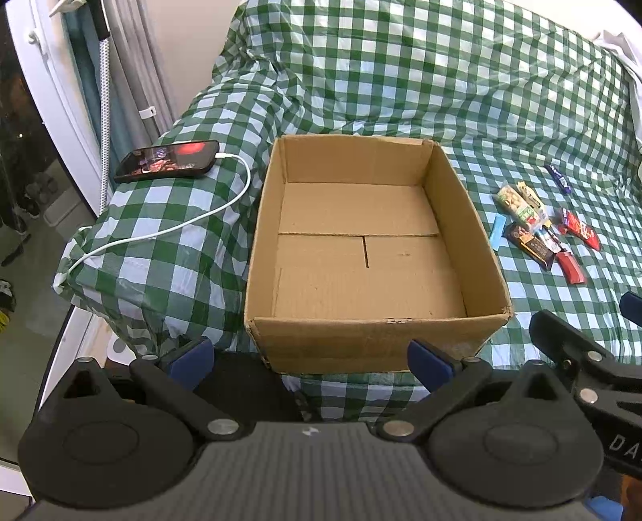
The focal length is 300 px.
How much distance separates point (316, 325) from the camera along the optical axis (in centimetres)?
27.3

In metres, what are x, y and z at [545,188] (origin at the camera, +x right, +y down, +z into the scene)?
(0.589, -0.200, 0.566)

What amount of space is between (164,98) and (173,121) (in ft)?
0.350

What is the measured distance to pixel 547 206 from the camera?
0.533 meters

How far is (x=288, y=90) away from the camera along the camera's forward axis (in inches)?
24.69

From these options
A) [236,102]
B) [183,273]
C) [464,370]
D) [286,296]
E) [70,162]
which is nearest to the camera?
[464,370]

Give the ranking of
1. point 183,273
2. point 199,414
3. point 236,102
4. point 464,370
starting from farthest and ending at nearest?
1. point 236,102
2. point 183,273
3. point 464,370
4. point 199,414

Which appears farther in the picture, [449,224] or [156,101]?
[156,101]

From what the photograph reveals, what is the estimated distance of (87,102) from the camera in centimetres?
59.1

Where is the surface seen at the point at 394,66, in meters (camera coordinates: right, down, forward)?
(0.200, -0.494, 0.594)

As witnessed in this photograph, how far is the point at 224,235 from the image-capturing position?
387 millimetres

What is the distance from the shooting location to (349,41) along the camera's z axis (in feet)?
1.861

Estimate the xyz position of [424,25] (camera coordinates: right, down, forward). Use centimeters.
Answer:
(27.1, -58.8, 50.5)

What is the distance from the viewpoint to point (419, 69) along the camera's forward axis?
1.915 ft

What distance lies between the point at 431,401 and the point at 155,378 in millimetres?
79

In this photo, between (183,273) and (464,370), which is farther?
(183,273)

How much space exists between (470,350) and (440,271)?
135 mm

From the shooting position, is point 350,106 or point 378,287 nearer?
point 378,287

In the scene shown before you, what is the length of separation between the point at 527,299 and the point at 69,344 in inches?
51.56

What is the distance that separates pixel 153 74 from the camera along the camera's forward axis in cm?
74.2

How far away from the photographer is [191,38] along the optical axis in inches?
28.24

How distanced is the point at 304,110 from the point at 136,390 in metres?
0.703

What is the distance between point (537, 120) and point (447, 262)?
0.598 metres
